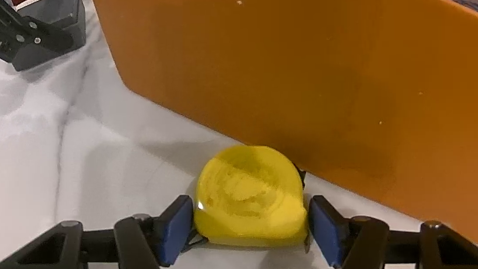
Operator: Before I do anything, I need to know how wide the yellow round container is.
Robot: roughly 4.4cm
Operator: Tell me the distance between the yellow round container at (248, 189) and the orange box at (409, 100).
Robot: 7.3cm or so.
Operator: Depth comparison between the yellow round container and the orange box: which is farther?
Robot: The yellow round container is the more distant one.
